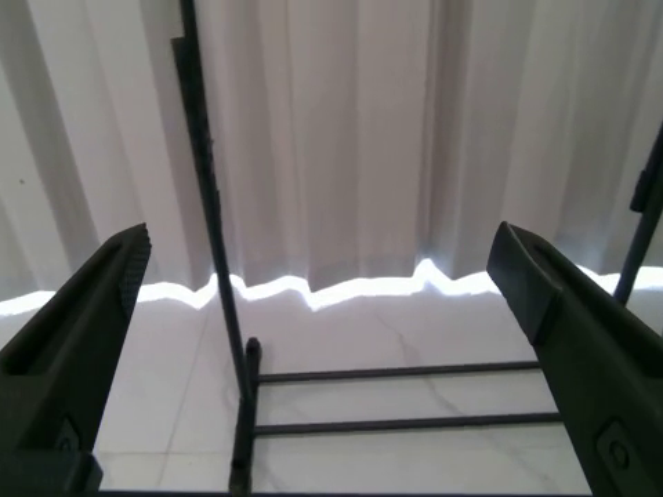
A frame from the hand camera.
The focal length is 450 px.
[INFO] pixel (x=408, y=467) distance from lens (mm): 865
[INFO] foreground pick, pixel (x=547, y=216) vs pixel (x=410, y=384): pixel (x=410, y=384)
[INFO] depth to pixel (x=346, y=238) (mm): 1306
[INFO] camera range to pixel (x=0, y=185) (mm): 1149
